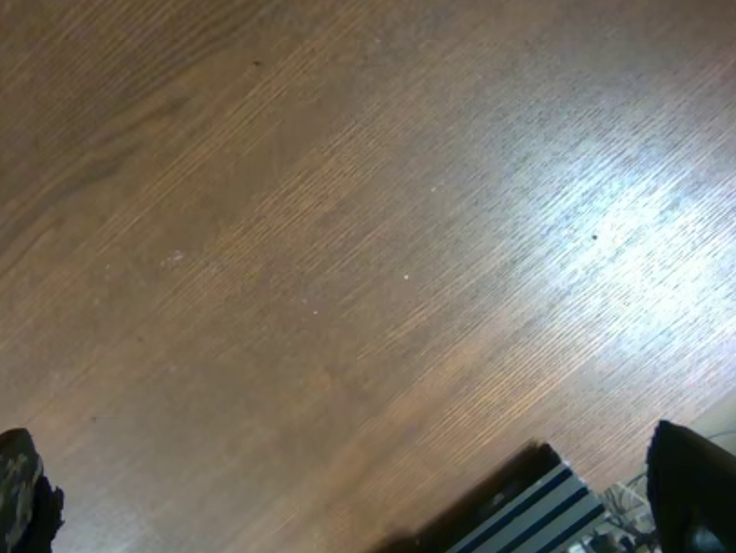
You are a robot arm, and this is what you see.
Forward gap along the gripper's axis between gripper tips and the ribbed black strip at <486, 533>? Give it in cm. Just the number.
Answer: 20.8
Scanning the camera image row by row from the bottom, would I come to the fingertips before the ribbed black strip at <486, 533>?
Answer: no
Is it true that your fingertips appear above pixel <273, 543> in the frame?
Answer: yes
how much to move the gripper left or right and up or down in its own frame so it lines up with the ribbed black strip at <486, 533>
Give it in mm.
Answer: 109 right / 268 down
